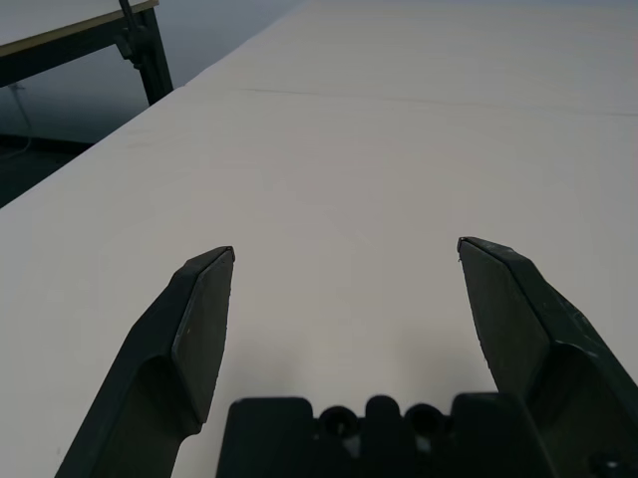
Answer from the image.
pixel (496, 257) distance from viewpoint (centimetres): 10.1
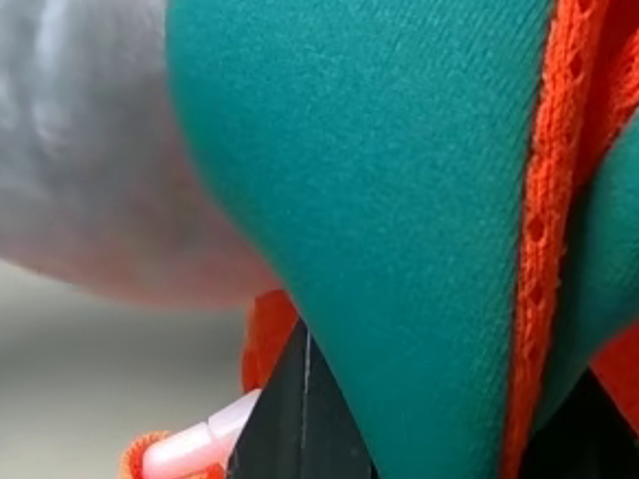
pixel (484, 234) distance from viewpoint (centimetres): 7.2
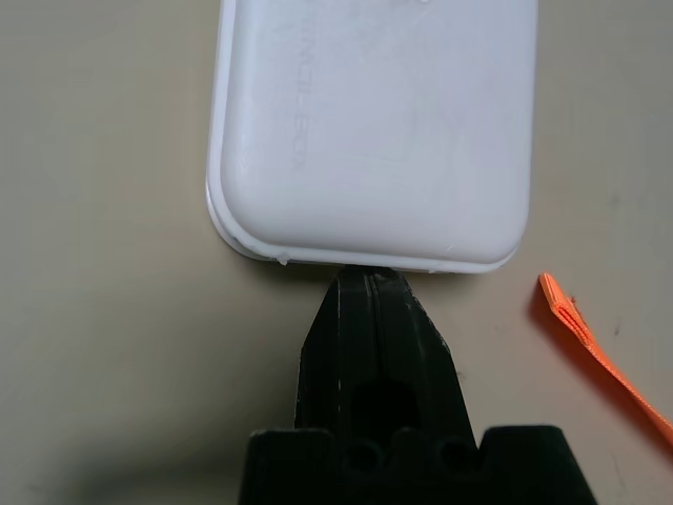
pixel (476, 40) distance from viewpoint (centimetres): 11.5
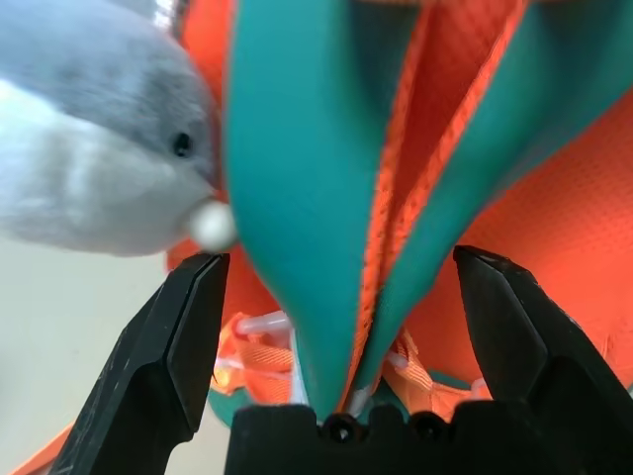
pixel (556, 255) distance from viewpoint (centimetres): 14.7
